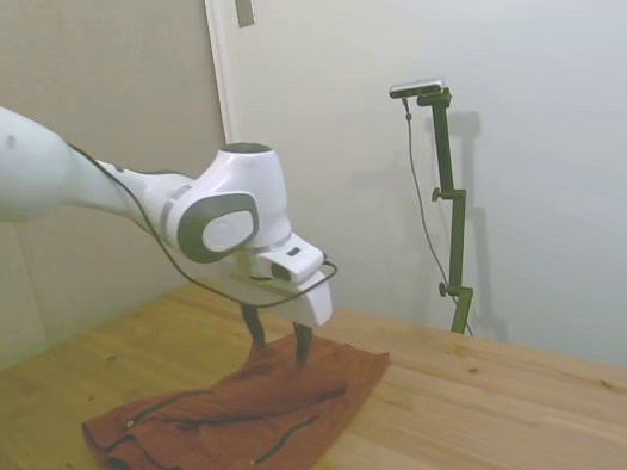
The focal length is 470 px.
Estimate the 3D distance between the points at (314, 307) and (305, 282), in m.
0.04
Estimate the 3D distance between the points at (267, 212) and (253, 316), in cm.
21.8
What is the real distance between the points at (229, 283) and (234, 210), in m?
0.21
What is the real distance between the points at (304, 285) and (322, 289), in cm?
3.1
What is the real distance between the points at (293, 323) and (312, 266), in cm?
11.3
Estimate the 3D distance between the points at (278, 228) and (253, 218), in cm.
5.9
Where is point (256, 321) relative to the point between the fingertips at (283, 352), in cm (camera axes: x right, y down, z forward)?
-4.3, -5.1, -0.2
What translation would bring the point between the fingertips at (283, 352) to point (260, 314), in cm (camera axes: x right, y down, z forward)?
-3.7, -6.2, 0.2
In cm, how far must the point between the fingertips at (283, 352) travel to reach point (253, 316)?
7.6
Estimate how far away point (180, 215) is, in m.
0.55
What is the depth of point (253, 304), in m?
0.74
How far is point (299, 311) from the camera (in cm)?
65.8
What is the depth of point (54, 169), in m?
0.45
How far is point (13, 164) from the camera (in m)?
0.41
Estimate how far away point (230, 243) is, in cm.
57.5
